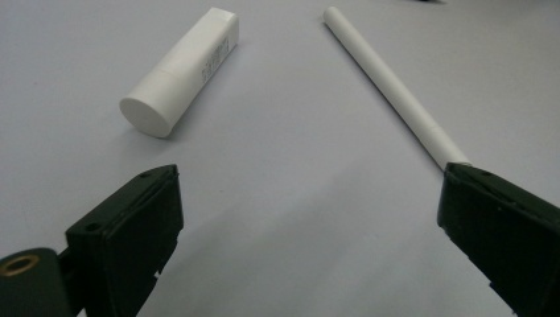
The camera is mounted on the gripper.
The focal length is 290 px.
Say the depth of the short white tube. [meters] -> 0.141 m.
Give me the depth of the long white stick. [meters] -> 0.166 m.
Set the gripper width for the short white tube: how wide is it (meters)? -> 0.023 m.
